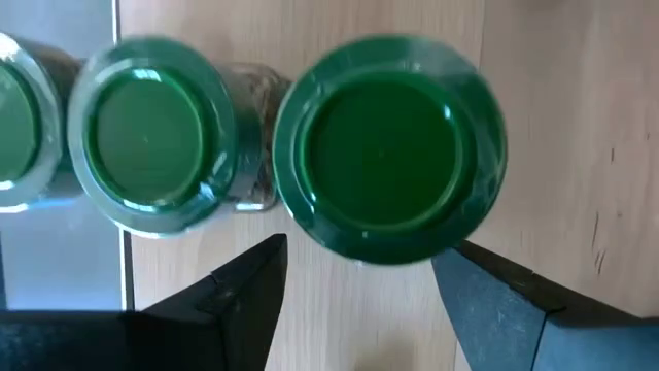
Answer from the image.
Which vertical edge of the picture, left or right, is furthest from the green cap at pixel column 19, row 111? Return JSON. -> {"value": "right"}
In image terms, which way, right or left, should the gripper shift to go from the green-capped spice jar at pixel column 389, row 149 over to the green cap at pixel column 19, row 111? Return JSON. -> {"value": "left"}
